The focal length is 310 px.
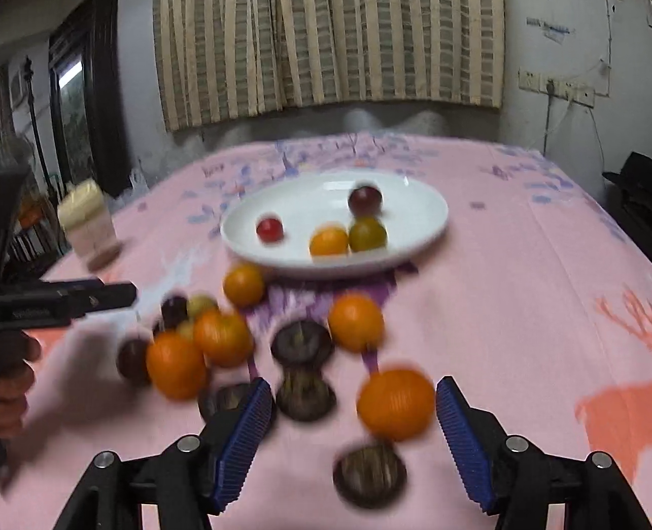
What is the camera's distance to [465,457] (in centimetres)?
7.1

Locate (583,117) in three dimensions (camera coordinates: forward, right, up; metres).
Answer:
(0.822, 0.985, 0.640)

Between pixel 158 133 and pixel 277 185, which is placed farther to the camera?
pixel 158 133

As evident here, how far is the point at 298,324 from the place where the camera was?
0.21 m

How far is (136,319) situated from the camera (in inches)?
10.75

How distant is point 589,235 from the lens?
286mm

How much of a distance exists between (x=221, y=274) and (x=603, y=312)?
371mm

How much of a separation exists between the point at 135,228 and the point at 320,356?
0.46 metres

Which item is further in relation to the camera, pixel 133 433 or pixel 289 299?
pixel 289 299

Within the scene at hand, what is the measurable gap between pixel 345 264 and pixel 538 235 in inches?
9.43

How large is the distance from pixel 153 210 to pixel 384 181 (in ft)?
1.41

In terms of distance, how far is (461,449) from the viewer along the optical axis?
0.247 feet

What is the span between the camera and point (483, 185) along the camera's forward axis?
0.46 m

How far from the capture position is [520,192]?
41.1 centimetres

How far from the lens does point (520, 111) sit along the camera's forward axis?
3.042 feet

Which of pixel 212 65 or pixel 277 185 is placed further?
pixel 212 65

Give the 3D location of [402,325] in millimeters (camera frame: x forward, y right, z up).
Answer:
(227, 57, -45)

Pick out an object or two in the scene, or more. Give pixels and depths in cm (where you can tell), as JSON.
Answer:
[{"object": "dark plum", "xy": [364, 199], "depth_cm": 35.2}, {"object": "red tomato", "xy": [270, 229], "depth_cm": 33.1}, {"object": "white oval plate", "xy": [404, 201], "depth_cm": 39.0}, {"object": "cream lid", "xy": [83, 202]}, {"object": "orange fruit", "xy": [329, 242], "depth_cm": 27.5}]
